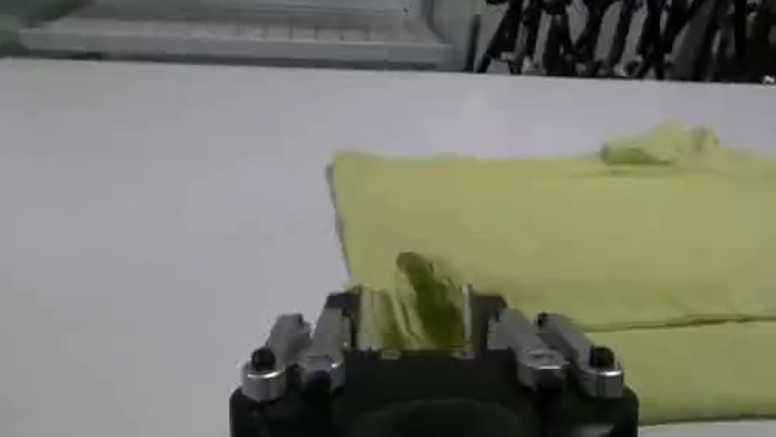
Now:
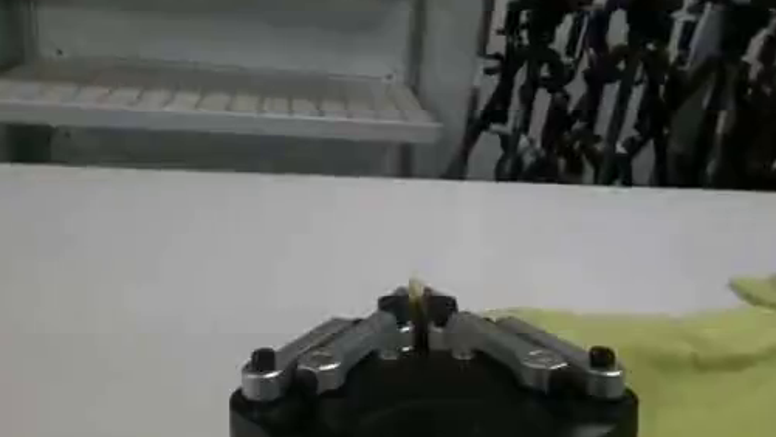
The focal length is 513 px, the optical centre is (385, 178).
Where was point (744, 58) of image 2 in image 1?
out of view
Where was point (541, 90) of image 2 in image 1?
[543, 15]
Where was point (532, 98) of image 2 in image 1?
[536, 26]
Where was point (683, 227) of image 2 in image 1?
[638, 103]
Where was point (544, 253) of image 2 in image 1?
[516, 114]
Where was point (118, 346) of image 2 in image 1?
[212, 149]
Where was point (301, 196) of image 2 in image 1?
[329, 81]
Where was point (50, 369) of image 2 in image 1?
[173, 157]
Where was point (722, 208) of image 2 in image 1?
[678, 93]
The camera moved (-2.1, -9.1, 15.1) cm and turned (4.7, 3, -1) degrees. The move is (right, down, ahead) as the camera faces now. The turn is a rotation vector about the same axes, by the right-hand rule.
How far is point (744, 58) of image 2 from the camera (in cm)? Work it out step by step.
In image 1: out of view, so can't triangulate
Depth by eye ≈ 127.8 cm
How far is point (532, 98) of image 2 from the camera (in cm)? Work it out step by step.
In image 1: (536, 26)
Lens distortion: small
Without the rotation = (536, 26) rotated by (-4.7, -3, 1) degrees = (507, 75)
Disparity in x = 507 − 532 = -25 px
Pixels from centre = 507 − 385 = 122 px
Depth = (focal length × move right − pixels from centre × move ahead) / disparity = (513 × (-2.1) − 122 × 15.1) / (-25) = (-1077.3 − 1842.2) / (-25) = -2919.5 / (-25) = 116.8 cm
